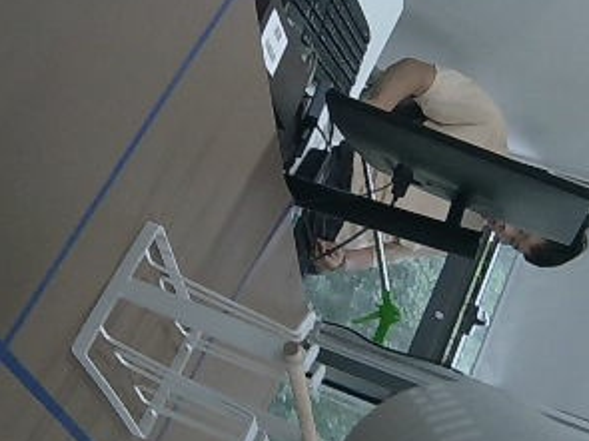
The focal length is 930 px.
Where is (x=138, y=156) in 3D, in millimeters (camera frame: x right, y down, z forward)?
(-125, -51, 743)

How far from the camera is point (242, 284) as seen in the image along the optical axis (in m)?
1.105

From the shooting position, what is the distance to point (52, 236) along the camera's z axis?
66.0 cm

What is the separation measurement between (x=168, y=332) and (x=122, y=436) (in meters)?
0.110

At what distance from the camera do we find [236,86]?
34.99 inches

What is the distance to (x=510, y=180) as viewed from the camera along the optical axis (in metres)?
1.050

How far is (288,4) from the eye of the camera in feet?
3.893

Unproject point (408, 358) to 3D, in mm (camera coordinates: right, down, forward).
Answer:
(174, 210, 1429)

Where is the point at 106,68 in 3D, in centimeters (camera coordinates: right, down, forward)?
(-13.3, -10.7, 65.2)

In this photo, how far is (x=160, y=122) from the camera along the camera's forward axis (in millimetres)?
761

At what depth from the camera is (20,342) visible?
0.666m

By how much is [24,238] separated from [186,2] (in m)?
0.235

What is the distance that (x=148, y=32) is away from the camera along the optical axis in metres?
0.690

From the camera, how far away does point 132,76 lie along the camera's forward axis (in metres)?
0.689

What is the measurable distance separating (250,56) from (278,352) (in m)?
0.314
